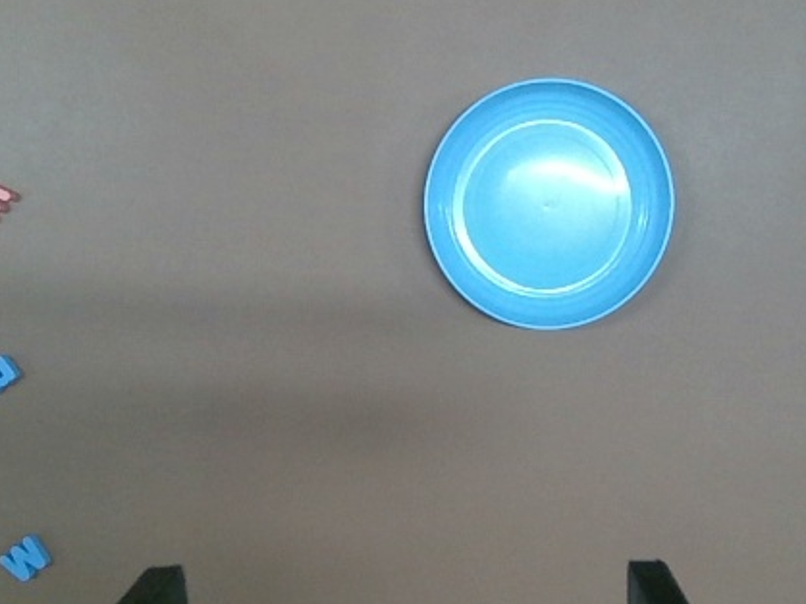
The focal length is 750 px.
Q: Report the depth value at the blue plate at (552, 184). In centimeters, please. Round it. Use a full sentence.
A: The blue plate at (552, 184) appears at a camera distance of 61 cm.
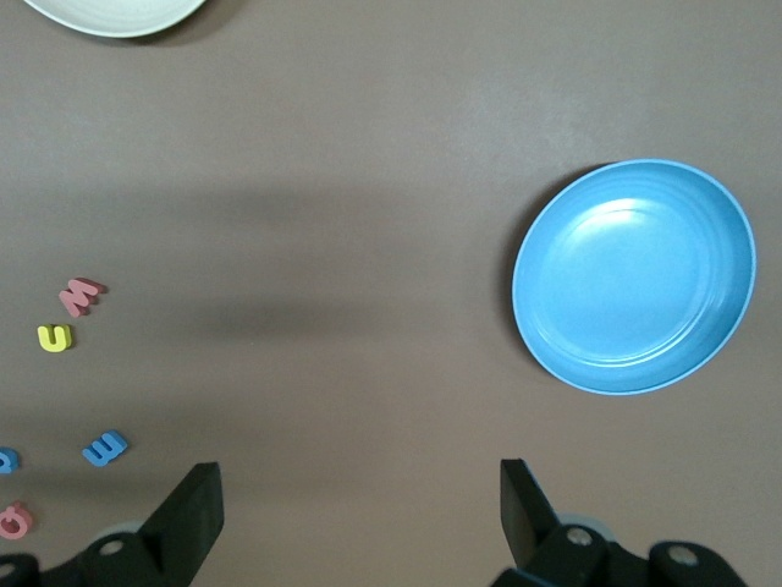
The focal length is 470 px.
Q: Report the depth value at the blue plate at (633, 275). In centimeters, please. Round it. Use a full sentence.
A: The blue plate at (633, 275) appears at a camera distance of 40 cm.
